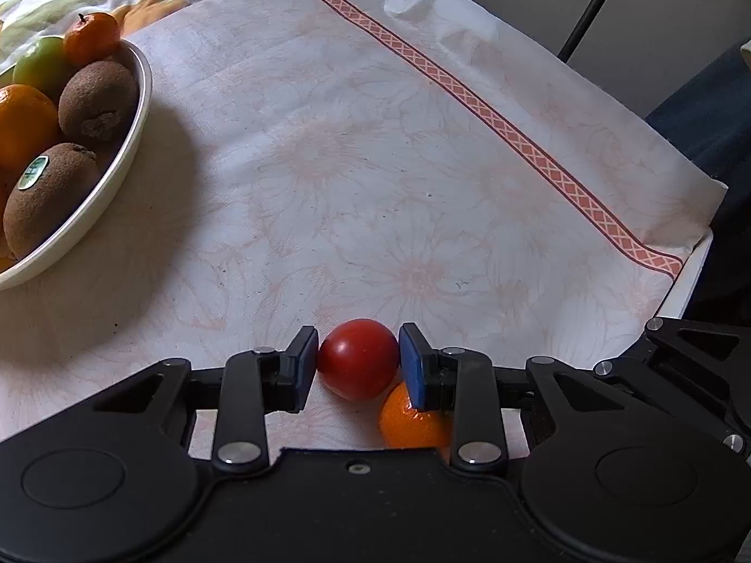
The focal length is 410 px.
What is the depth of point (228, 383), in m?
0.09
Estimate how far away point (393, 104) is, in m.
0.25
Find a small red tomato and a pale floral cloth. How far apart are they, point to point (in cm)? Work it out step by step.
Small red tomato: at (358, 358), depth ≈ 14.2 cm
Pale floral cloth: at (355, 144), depth ≈ 22.7 cm
Difference across the image ≈ 9.8 cm
Depth difference = 22.7 - 14.2 = 8.5 cm
Straight-line distance = sqrt(difference across the image^2 + depth difference^2) = sqrt(9.8^2 + 8.5^2) = 13.0 cm
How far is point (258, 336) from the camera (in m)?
0.17
